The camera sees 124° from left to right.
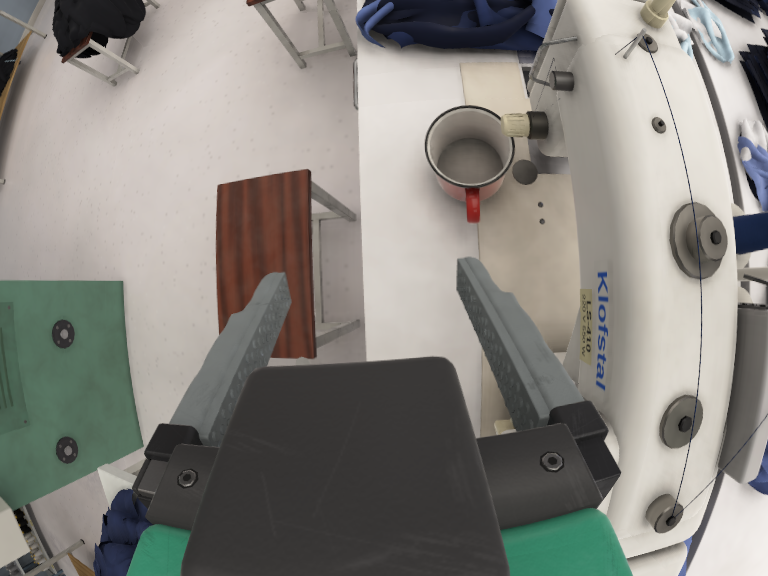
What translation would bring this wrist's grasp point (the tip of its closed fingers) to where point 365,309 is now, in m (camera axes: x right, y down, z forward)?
(-0.016, 0.029, 0.251)

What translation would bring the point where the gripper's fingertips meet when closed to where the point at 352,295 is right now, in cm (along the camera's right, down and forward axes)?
(-10.1, 2.9, 103.6)

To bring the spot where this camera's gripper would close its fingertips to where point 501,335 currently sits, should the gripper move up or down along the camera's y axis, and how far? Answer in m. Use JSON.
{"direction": "down", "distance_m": 0.018}

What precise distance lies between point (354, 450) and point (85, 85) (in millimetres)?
2860

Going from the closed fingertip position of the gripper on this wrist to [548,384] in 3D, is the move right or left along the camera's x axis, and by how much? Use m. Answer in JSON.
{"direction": "right", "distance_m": 0.049}

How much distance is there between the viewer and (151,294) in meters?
1.366

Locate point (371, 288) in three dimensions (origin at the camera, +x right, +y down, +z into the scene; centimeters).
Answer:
(-1.5, 0.1, 41.8)

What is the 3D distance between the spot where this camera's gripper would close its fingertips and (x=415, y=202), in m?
0.262

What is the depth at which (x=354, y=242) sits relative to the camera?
1202mm

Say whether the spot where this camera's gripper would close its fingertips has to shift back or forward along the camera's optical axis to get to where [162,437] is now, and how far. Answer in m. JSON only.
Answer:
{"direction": "back", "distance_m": 0.098}

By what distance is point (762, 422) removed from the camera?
0.366 feet

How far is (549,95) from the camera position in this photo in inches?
9.49

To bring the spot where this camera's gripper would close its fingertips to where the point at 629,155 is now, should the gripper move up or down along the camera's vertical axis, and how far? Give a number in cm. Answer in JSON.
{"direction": "up", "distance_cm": 6.7}

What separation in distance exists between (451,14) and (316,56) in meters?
1.105

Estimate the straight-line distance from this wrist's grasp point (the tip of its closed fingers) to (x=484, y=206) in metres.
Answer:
0.270

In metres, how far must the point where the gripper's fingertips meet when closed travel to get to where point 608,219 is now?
0.137

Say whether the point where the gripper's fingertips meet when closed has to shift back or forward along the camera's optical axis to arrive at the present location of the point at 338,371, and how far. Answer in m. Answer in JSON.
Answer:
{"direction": "back", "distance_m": 0.120}

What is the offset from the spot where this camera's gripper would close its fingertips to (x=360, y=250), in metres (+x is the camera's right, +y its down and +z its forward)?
(-0.074, -0.123, 1.030)

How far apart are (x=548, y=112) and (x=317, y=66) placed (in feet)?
4.222

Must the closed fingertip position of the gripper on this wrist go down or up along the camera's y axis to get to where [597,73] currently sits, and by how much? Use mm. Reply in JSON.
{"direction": "up", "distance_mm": 121}
